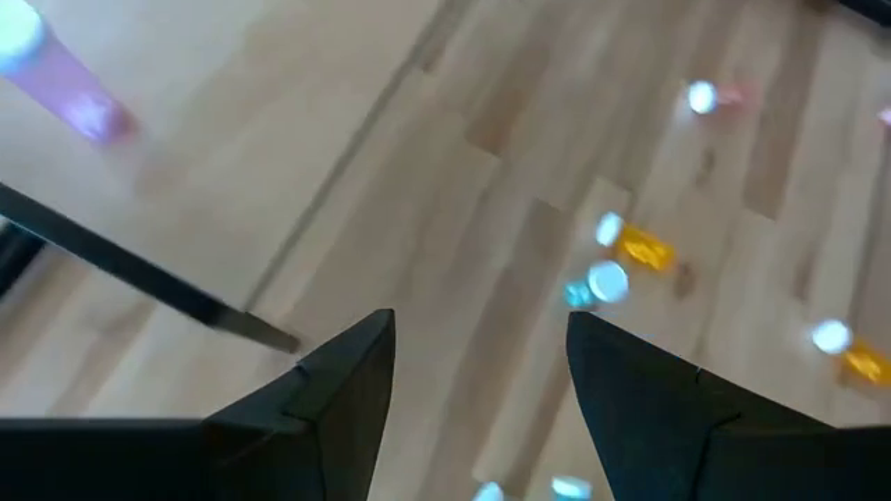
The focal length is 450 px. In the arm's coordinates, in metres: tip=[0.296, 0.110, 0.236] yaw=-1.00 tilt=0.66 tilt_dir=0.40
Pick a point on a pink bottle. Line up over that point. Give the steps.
Pink bottle: pixel (38, 64)
Going straight down, the gripper lands at: (421, 374)
Gap right in the image ≈ -0.155 m
Gap up in the image ≈ 0.099 m
Image right, in the arm's axes = (cos(yaw), sin(yaw)) = (cos(-1.00), sin(-1.00)) = (0.540, -0.841)
Image up, in the arm's axes = (-sin(yaw), cos(yaw)) = (0.841, 0.540)
Move = gap right × image right + gap up × image up = -0.155 × (0.540, -0.841) + 0.099 × (0.841, 0.540) = (0.000, 0.184) m
New position = tip + move = (0.296, 0.110) + (0.000, 0.184) = (0.296, 0.294) m
Length of the move = √(0.000² + 0.184²) = 0.184 m
Lined up already (within 0.02 m)? 0.184 ≥ 0.02, so no
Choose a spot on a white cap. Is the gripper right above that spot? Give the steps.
White cap: pixel (830, 334)
Going straight down, the gripper lands at: (421, 374)
Gap right in the image ≈ 0.361 m
Gap up in the image ≈ 0.032 m
Image right, in the arm's axes = (cos(yaw), sin(yaw)) = (cos(-1.00), sin(-1.00)) = (0.540, -0.841)
Image up, in the arm's axes = (-sin(yaw), cos(yaw)) = (0.841, 0.540)
Move = gap right × image right + gap up × image up = 0.361 × (0.540, -0.841) + 0.032 × (0.841, 0.540) = (0.222, -0.286) m
New position = tip + move = (0.296, 0.110) + (0.222, -0.286) = (0.518, -0.176) m
Length of the move = √(0.222² + (-0.286)²) = 0.362 m
Lined up (within 0.02 m)? 0.362 ≥ 0.02, so no
